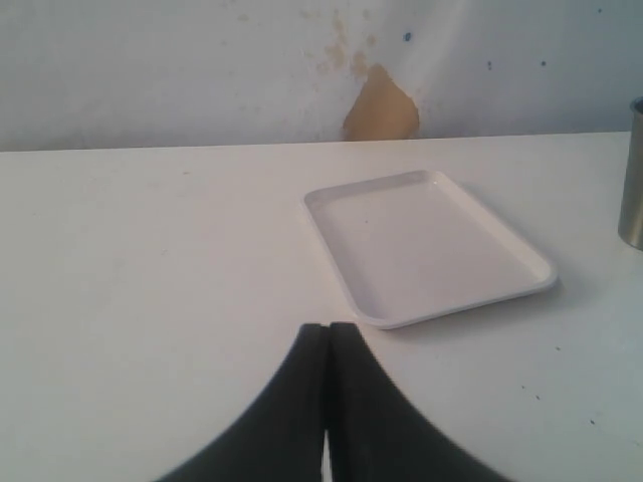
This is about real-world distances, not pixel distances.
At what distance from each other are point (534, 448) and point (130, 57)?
64.8 cm

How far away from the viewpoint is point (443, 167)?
2.124 ft

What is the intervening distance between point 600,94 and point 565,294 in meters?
0.423

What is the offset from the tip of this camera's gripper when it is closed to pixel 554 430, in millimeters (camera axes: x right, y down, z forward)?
(142, 99, 188)

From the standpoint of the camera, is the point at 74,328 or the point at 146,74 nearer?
the point at 74,328

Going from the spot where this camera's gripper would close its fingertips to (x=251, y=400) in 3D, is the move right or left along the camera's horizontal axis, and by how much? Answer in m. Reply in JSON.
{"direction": "left", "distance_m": 0.049}

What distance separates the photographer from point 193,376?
1.183 ft

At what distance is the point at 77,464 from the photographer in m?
0.305

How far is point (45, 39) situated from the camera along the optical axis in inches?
26.26

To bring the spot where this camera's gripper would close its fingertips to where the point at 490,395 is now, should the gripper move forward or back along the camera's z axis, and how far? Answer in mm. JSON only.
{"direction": "forward", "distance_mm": 213}

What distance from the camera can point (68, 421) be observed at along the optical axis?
13.12 inches

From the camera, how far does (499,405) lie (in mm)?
326

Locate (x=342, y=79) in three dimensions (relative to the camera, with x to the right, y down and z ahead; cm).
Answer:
(3.1, -19.9, 71.0)

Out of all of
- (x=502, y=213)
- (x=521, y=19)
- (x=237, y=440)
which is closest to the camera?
(x=237, y=440)

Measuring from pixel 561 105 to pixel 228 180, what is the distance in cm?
48.4

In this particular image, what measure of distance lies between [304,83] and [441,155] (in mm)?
218

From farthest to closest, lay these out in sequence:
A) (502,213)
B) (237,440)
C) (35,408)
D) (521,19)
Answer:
(521,19), (502,213), (35,408), (237,440)

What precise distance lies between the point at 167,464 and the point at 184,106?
527mm

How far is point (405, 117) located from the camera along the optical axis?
73.5 cm

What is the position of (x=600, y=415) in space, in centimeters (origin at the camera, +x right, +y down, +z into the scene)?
(17.7, 12.4, 31.5)

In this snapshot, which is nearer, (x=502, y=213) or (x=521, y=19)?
(x=502, y=213)

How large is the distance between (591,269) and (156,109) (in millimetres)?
586

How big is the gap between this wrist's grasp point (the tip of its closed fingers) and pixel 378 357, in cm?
26.1

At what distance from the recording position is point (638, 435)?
0.989 feet

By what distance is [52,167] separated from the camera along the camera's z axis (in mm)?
708

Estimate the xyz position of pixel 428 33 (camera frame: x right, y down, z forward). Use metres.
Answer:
(0.147, -0.252, 0.678)

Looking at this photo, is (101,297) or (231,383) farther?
(101,297)
